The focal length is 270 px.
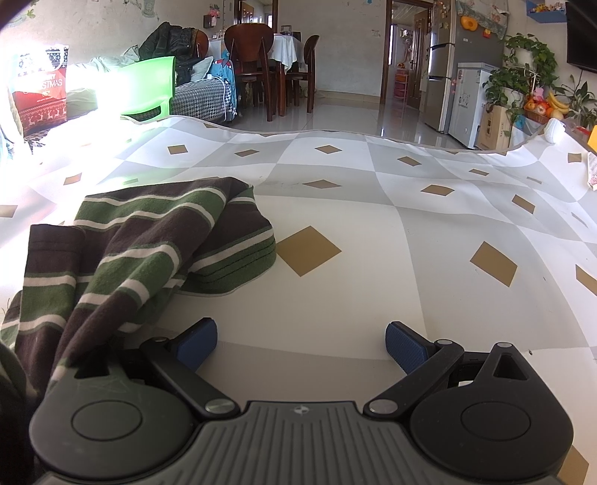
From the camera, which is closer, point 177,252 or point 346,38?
point 177,252

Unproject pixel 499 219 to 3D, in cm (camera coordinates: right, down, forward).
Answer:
(25.0, -5.0, 28.2)

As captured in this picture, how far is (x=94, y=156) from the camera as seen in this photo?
1.669 feet

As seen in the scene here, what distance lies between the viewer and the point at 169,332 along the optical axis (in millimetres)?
152

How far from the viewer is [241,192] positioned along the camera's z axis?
219 millimetres

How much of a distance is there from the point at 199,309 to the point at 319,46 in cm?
458.3

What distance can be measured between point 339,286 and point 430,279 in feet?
0.23

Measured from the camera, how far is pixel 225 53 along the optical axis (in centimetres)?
174.4

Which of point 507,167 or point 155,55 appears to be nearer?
point 507,167

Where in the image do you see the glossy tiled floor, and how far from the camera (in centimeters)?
[335,115], 248.8 centimeters

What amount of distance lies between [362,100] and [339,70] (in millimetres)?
612

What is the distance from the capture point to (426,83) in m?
2.48

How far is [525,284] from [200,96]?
1618 mm

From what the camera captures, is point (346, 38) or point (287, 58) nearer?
point (287, 58)

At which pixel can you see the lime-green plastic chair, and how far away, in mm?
(149, 86), 650 mm

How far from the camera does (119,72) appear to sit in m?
0.60

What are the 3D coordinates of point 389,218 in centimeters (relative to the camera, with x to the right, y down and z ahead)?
(8.7, -4.0, 25.9)

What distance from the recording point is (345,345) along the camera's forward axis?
0.499 ft

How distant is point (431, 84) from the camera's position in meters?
2.31
